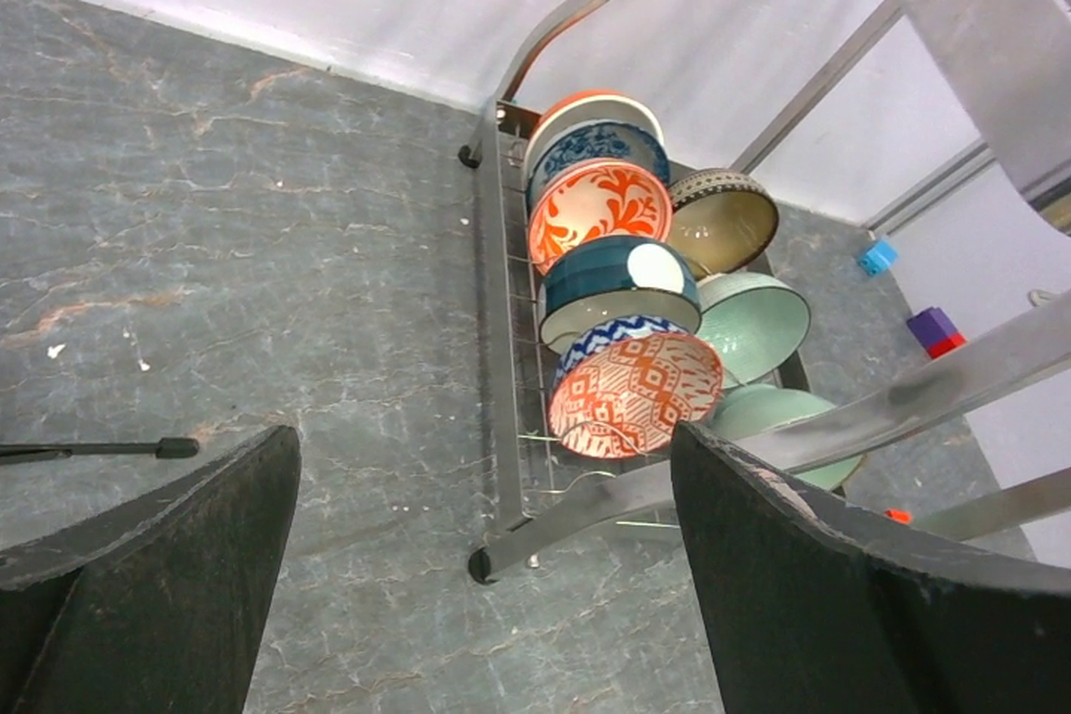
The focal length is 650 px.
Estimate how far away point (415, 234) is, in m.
0.538
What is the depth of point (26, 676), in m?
0.061
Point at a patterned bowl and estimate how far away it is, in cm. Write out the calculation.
Position in the image: (604, 200)
Endpoints: (529, 228), (664, 188)
Size in the image = √((664 − 529)² + (228 − 188)²) = 141 px
Physical size ≈ 10.7 cm
Depth = focal length × physical size / size in the image = 650 × 10.7 / 141 = 49.3 cm
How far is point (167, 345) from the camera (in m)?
0.405
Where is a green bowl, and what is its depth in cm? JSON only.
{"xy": [757, 408], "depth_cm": 42.9}
